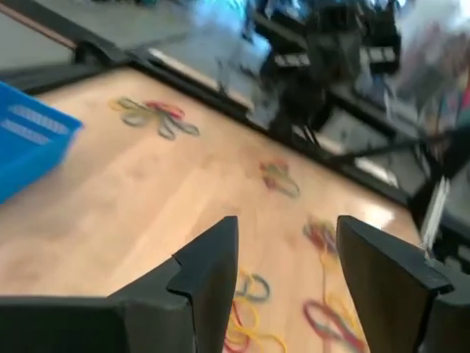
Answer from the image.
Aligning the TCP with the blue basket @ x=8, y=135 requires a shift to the left.
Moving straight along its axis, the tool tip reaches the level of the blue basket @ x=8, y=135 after 27.0 cm.
